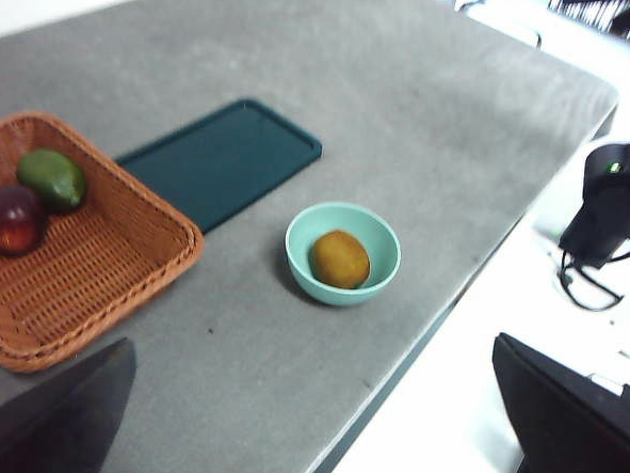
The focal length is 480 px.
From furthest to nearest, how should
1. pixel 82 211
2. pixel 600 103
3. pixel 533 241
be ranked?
pixel 600 103 → pixel 533 241 → pixel 82 211

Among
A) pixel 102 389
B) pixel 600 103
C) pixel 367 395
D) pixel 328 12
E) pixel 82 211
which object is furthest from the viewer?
pixel 328 12

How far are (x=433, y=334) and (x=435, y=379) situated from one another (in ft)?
0.17

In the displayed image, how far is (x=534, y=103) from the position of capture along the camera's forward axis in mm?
851

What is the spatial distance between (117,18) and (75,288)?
58.6 centimetres

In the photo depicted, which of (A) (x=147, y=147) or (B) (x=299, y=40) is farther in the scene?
(B) (x=299, y=40)

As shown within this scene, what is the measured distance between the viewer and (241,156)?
64.9cm

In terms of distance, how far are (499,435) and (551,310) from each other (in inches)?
6.73

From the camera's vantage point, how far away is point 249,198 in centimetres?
59.7

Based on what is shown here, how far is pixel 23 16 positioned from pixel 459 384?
848 millimetres

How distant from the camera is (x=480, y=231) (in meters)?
0.62

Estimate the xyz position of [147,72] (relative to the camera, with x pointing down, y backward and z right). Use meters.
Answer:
(-0.256, -0.756, -0.261)

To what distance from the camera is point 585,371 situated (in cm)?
49.4

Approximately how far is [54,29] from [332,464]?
79.5 centimetres

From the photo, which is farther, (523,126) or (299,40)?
(299,40)

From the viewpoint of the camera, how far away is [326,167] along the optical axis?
0.66 meters

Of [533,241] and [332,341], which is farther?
[533,241]

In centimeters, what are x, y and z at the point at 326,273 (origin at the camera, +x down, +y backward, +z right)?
(3.9, -49.9, 1.2)

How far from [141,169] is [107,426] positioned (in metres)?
0.54

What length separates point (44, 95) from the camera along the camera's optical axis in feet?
2.24

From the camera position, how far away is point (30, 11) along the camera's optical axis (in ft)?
2.58

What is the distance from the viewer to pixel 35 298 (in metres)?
0.46

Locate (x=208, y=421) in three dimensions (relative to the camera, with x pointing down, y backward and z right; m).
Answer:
(0.157, -0.415, -0.091)
